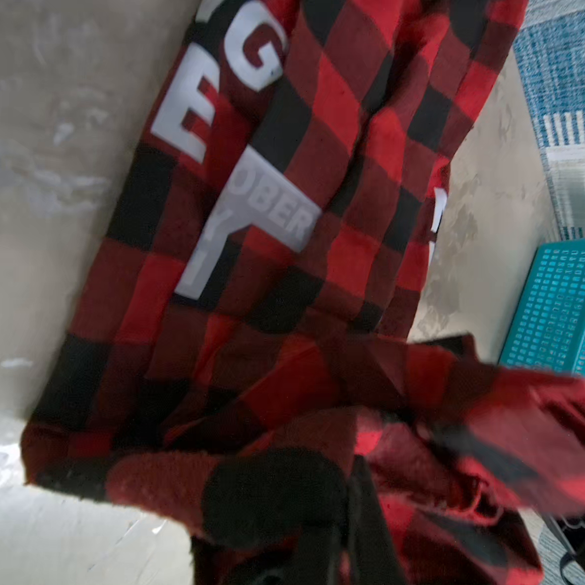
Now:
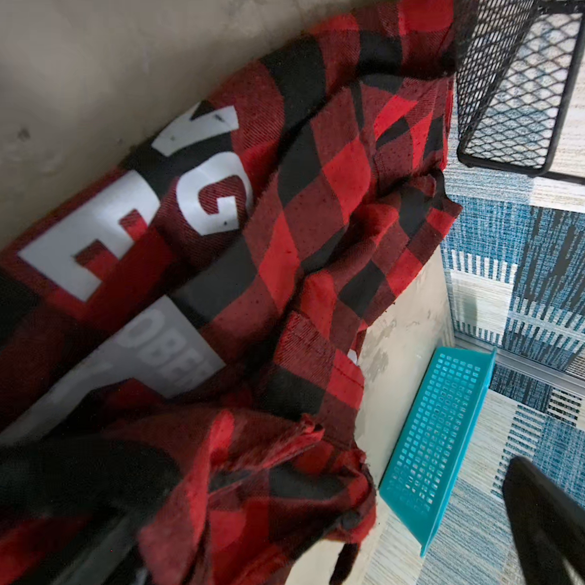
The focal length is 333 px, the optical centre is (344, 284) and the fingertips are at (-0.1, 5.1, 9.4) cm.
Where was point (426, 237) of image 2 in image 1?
[494, 38]
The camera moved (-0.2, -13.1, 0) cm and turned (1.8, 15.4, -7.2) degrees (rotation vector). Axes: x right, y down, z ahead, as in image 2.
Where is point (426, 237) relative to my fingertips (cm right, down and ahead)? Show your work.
In image 1: (494, 38)
Lens distortion: small
Without the rotation = (494, 38) rotated by (-1.8, -15.4, 7.2) degrees = (419, 87)
Shift in y = 87 − 237 = -150 px
Pixels from centre = 87 − 284 = -197 px
Depth = (focal length × move down − pixels from centre × move ahead) ÷ shift = (333 × (-13.1) − (-197) × 0) ÷ (-150) = (-4362.3 − 0) ÷ (-150) = -4362.3 ÷ (-150) = 29.1 cm
Right of the camera ≈ 7.2 cm
Down from the camera ≈ -3.8 cm
From the fingertips = (right, down, depth) − fingertips = (7.2, -3.8, 29.1) − (-0.1, 5.1, 9.4) = (7.3, -8.9, 19.7) cm
If I closed now, would that point be between the fingertips? no
